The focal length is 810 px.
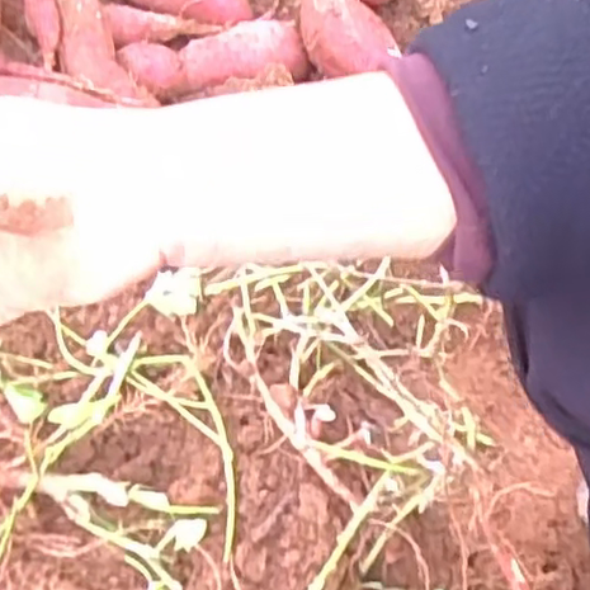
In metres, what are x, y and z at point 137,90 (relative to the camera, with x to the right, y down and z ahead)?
(-0.142, -0.184, 0.714)

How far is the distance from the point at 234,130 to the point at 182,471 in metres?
0.39

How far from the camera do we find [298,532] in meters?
0.61

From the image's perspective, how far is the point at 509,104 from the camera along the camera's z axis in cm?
27.1

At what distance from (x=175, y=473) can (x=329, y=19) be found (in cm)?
42.6

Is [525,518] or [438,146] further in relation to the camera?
[525,518]

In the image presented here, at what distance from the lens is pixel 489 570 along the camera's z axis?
0.59 m

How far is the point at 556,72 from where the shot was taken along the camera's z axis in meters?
0.27

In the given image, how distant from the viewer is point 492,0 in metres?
0.30

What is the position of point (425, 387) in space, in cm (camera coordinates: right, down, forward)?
(10.9, 7.5, 69.9)

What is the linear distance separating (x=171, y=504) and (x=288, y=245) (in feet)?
1.12

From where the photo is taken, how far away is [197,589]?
0.59 m

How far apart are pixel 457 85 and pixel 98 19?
1.722ft

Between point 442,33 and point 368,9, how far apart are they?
502mm

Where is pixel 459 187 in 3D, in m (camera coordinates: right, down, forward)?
(0.057, -0.037, 0.277)

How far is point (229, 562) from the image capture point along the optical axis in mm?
590

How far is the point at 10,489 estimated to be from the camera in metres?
0.57

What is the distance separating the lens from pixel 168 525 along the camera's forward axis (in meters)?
0.59

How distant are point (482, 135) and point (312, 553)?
16.13 inches
